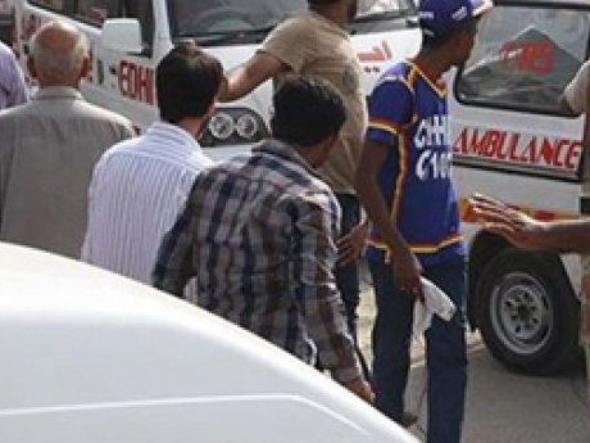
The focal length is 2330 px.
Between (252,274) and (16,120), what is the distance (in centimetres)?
159

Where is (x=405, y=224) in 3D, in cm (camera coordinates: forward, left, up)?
(755, -36, -1)

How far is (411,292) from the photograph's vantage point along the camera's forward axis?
24.2 ft

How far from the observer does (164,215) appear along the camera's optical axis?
6245 millimetres

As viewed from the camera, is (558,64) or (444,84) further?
(558,64)

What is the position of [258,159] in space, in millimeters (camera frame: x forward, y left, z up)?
(6019, 94, 159)

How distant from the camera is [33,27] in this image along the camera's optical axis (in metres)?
13.6

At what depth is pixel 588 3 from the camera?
9.18 metres

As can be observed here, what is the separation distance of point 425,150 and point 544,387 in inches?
87.3

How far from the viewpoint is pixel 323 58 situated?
8.13 metres

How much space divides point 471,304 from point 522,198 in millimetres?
602

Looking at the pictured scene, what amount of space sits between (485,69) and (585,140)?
179cm

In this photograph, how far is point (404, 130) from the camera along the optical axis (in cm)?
744

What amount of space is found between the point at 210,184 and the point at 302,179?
0.24 meters

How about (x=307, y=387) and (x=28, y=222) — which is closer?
(x=307, y=387)

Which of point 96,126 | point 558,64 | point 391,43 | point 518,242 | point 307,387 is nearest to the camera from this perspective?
point 307,387

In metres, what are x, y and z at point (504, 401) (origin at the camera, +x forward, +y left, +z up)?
(9.30, -0.84, -0.72)

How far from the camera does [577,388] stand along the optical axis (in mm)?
9417

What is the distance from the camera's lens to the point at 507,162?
9443 mm

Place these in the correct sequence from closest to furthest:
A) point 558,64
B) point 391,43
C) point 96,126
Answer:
1. point 96,126
2. point 558,64
3. point 391,43

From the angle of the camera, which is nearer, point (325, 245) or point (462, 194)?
point (325, 245)

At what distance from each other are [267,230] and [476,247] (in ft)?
12.8

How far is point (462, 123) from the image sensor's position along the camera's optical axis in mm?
9641
